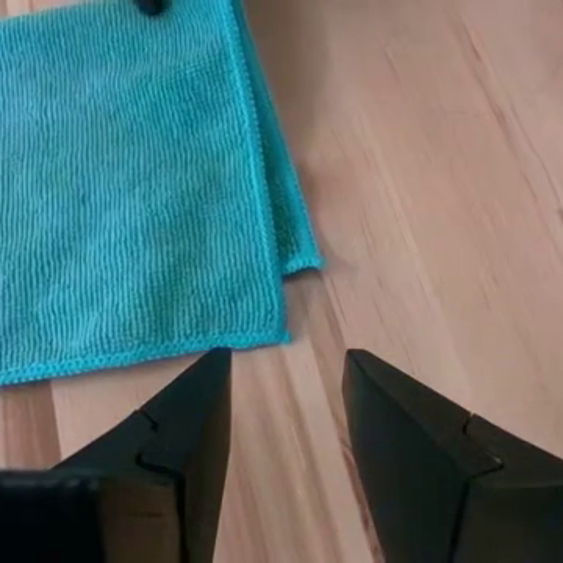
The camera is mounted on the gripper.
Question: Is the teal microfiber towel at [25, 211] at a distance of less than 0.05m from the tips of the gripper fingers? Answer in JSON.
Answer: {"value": false}

